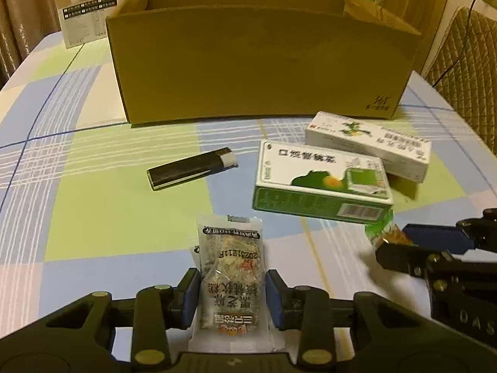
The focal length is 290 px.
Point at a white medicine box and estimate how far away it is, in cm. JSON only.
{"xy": [368, 146], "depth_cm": 23.6}
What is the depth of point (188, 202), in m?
0.235
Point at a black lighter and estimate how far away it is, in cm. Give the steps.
Location: (192, 169)
Edges: (149, 180), (235, 155)
Apparent size = sqrt((235 - 149)^2 + (180 - 155)^2) = 90 px
True size: about 8.1 cm
Distance from the camera = focal length * true size / apparent size = 290 * 8.1 / 90 = 26.1 cm
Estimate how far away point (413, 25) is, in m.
0.670
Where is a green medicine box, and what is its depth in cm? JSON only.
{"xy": [322, 184], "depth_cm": 21.2}
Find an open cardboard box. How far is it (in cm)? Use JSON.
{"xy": [261, 65], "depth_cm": 25.2}
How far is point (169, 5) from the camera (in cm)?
34.5
